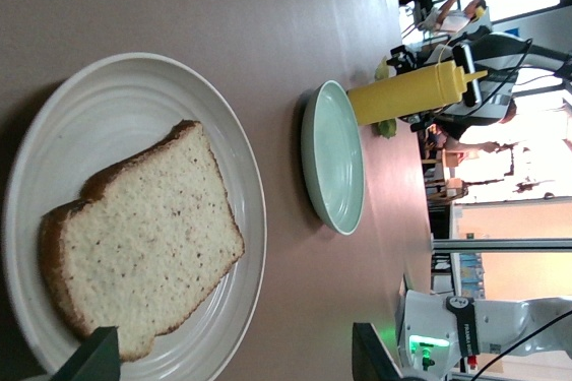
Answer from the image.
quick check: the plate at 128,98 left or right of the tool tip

Left

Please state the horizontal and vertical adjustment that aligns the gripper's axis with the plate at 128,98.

Left 0.067 m, up 0.106 m

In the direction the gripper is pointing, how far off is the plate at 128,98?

About 0.069 m

